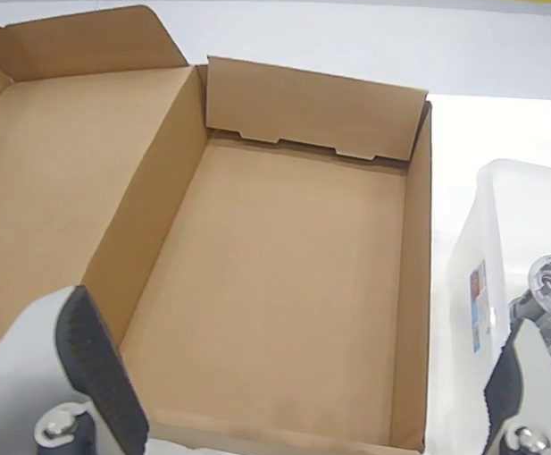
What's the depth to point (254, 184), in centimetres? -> 40.9 cm
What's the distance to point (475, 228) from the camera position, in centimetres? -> 29.9 cm
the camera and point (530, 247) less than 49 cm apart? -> yes
